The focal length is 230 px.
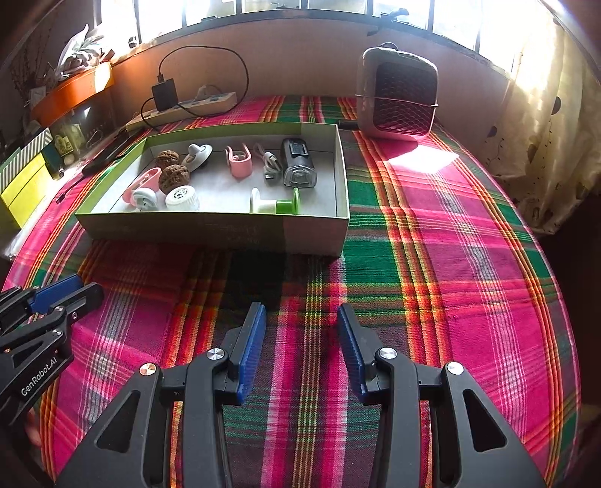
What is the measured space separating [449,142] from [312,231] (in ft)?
1.176

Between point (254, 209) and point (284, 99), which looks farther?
point (284, 99)

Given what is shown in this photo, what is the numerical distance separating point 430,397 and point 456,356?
0.066 metres

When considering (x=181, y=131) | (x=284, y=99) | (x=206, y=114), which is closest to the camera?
(x=181, y=131)

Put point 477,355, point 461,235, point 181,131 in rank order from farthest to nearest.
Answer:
1. point 181,131
2. point 461,235
3. point 477,355

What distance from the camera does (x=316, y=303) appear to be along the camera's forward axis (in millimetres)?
133

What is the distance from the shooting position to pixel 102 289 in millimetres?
130

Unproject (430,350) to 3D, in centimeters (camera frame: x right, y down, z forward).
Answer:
(7.7, 5.8, 11.1)

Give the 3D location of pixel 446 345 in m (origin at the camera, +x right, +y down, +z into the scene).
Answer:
(0.089, 0.057, 0.111)

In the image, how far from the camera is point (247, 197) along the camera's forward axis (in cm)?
19.1

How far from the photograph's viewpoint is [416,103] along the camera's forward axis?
225mm

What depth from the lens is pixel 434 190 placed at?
208 mm

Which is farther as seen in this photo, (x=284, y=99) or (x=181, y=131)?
(x=284, y=99)

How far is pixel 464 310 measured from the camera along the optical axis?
125 millimetres

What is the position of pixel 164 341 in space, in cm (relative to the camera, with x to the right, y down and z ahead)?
(-8.1, 5.4, 11.5)

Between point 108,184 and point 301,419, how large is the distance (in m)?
0.270

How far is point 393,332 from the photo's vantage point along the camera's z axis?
0.120m

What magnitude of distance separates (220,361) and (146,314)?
0.089 m

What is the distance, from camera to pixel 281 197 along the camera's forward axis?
19.0cm

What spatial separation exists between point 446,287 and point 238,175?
20.1 cm

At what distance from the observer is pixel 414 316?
126mm

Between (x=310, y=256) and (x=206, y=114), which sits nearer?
(x=310, y=256)

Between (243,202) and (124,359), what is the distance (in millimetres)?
152
